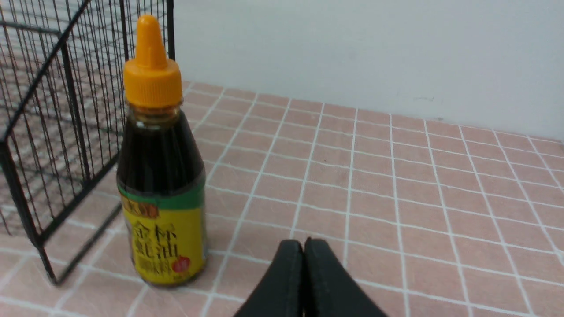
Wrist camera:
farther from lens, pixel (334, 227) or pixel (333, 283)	pixel (334, 227)
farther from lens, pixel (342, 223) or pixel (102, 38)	pixel (102, 38)
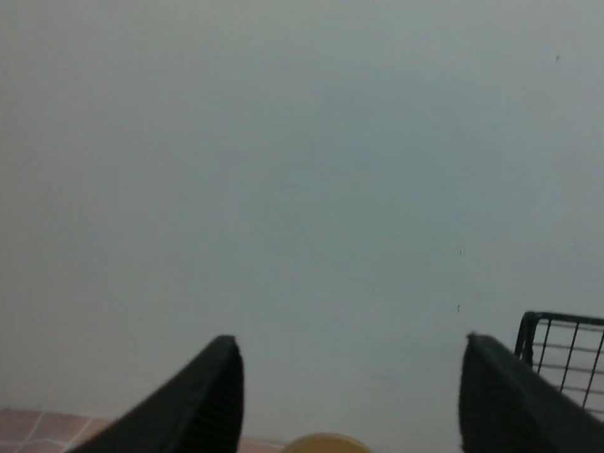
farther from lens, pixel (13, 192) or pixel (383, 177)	pixel (13, 192)
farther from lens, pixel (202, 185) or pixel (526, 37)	pixel (202, 185)
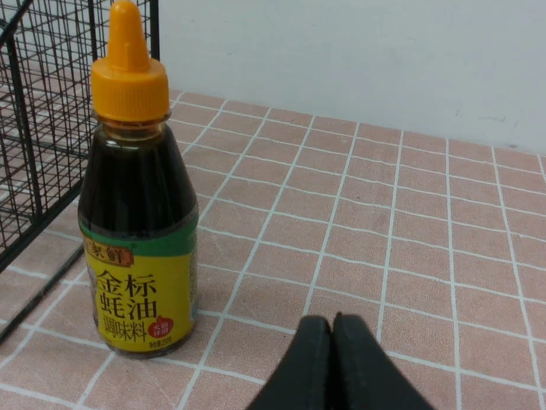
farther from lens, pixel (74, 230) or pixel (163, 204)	pixel (74, 230)
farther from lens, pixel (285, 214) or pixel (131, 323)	pixel (285, 214)
